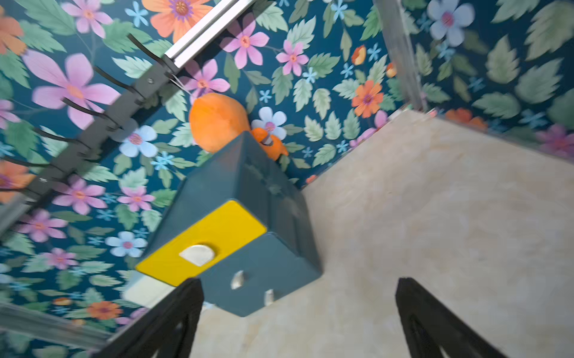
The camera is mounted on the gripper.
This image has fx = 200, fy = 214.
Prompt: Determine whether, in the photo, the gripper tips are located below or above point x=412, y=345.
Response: above

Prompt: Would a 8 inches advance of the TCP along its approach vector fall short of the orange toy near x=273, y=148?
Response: yes

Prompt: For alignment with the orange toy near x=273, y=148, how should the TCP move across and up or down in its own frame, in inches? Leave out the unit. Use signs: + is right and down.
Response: (-2.4, 3.4)

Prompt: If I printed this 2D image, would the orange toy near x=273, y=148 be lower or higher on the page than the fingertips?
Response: higher

